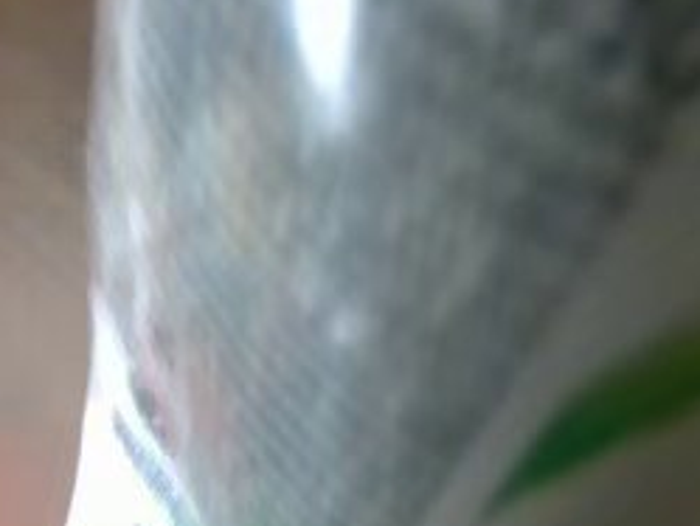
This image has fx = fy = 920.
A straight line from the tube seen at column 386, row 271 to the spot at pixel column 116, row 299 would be 69 millimeters long.
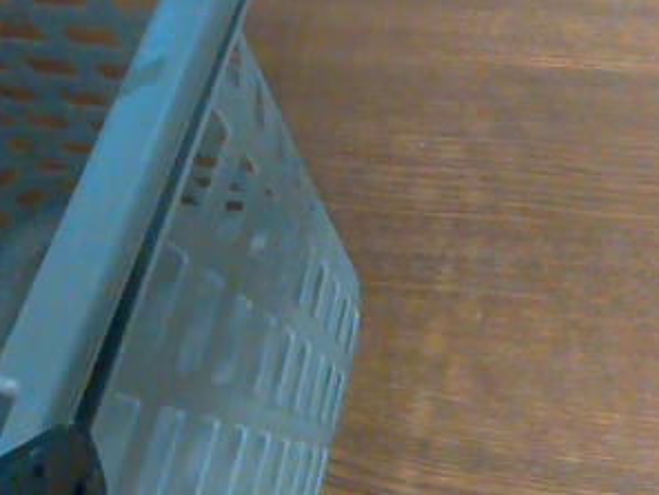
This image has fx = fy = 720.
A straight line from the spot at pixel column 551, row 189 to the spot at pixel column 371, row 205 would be 110 millimeters long.
